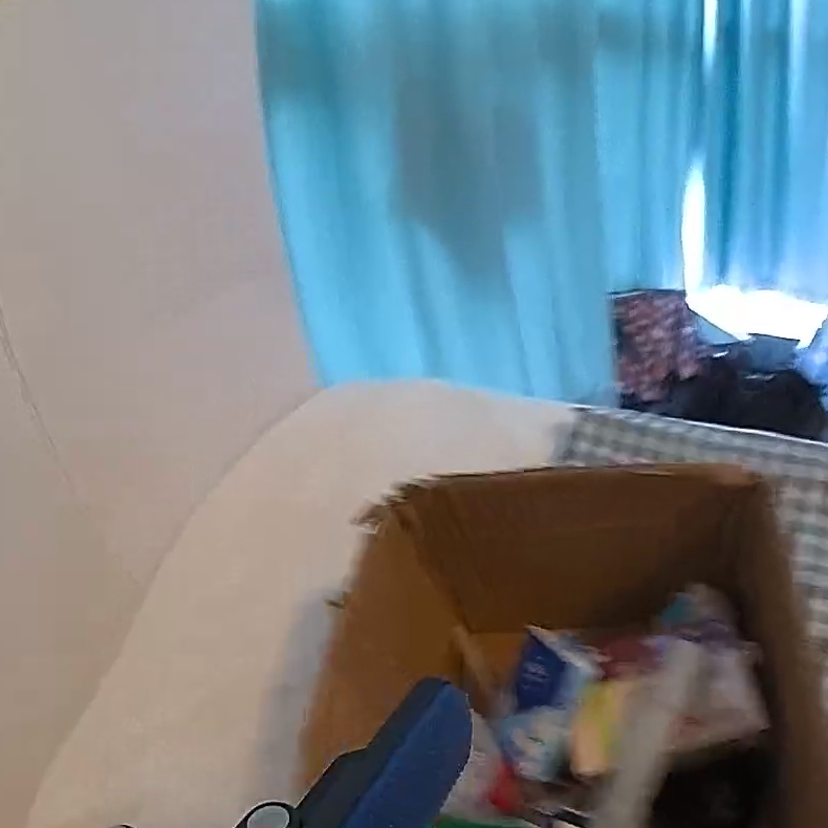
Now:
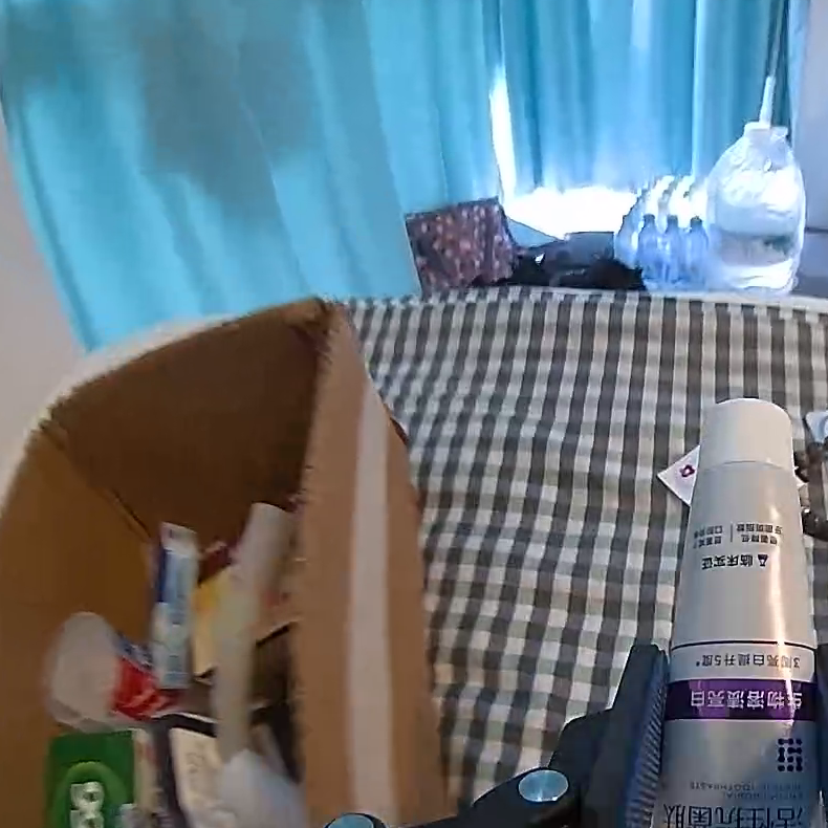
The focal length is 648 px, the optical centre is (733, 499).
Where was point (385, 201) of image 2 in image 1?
[595, 282]
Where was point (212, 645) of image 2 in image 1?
[602, 750]
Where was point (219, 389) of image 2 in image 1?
[615, 518]
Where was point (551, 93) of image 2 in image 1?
[745, 193]
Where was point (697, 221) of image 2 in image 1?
out of view
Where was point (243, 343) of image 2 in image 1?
[660, 487]
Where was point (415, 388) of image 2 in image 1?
hidden
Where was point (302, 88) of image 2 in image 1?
[536, 159]
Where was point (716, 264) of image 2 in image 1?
out of view
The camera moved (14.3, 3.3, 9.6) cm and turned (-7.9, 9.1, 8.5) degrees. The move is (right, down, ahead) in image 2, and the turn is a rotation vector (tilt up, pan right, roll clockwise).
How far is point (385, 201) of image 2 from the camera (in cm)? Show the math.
Same point in image 1: (595, 282)
Lens distortion: too large to triangulate
Estimated depth ≈ 110.6 cm
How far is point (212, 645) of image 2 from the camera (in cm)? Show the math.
Same point in image 1: (602, 750)
Lens distortion: too large to triangulate
Estimated depth ≈ 22.5 cm
